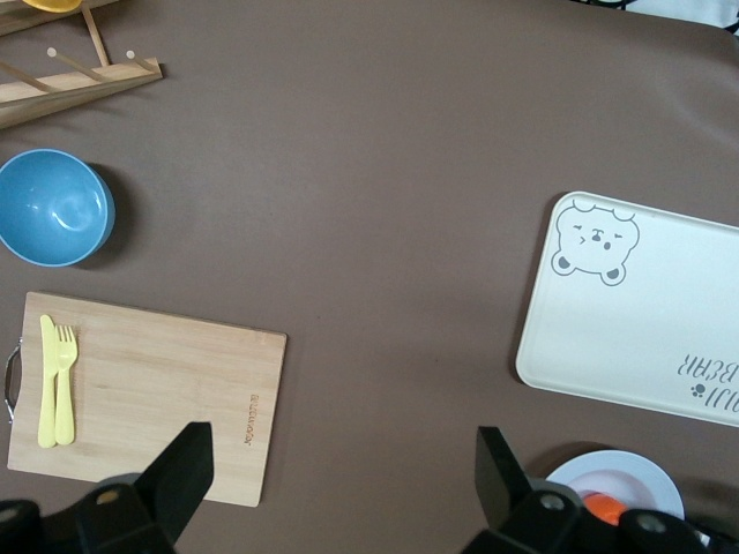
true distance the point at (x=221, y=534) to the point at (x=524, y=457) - 43 cm
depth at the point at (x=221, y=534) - 61 cm
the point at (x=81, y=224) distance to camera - 55 cm
